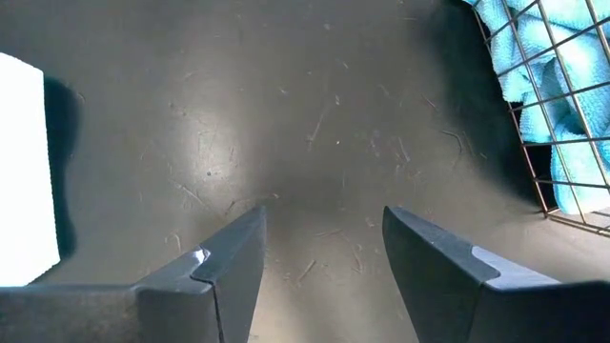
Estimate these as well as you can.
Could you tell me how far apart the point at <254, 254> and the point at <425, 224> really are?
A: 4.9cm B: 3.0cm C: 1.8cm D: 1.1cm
A
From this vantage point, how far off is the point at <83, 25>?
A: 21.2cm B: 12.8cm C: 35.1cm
A
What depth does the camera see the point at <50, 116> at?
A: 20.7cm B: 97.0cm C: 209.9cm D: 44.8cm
A
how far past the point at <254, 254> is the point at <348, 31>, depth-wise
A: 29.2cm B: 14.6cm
B
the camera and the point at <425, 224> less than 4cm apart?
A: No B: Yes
A
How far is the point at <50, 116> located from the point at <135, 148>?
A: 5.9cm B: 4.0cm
A
